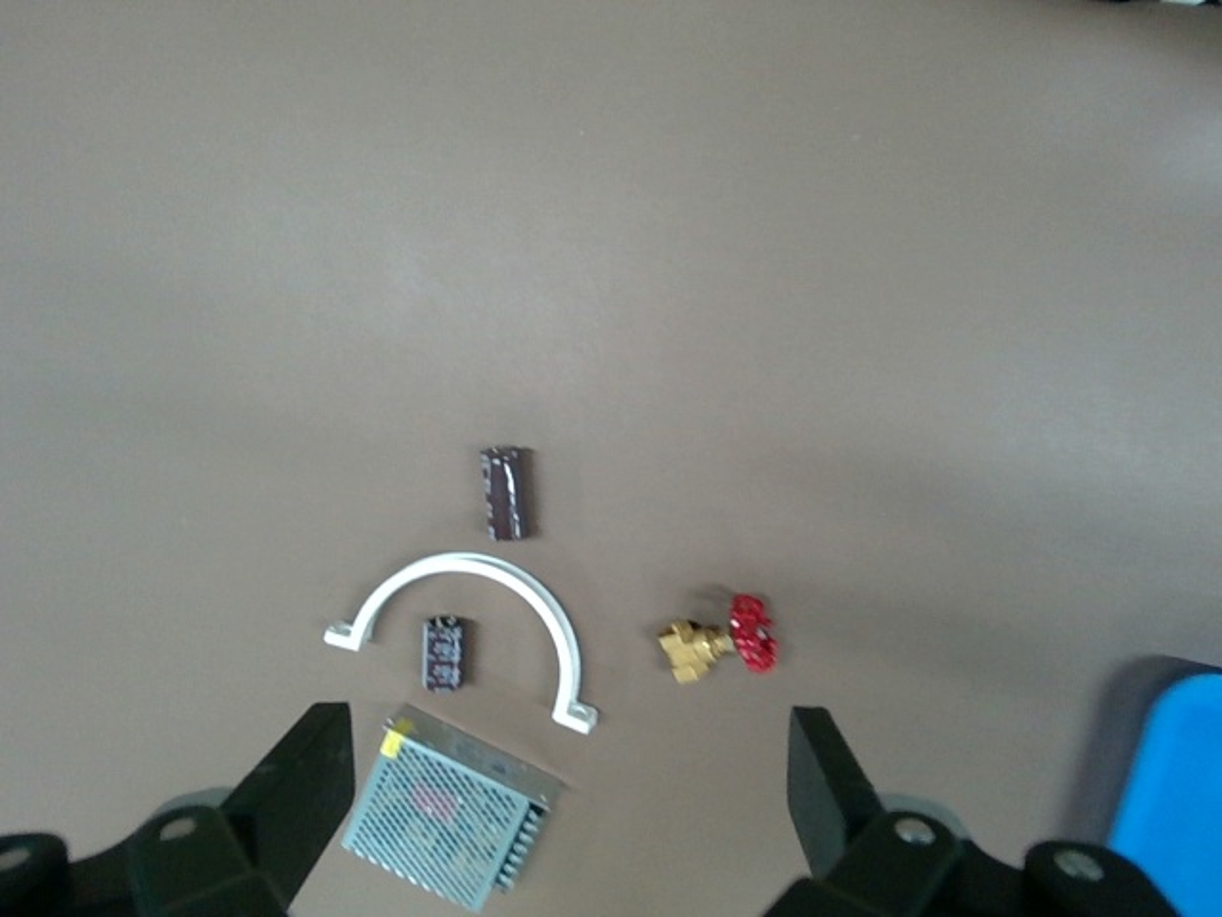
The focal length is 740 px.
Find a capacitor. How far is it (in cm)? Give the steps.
Position in the image: (506, 490)
Opposite edges: (504, 446), (507, 539)
Apparent size = √((507 − 504)² + (539 − 446)²) = 93 px
Actual size ≈ 6.3 cm
Distance = focal length × actual size ÷ apparent size = 740 × 6.3 ÷ 93 = 50.1 cm
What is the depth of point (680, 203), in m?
0.485
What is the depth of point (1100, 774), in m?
0.500
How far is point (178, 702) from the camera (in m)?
0.566
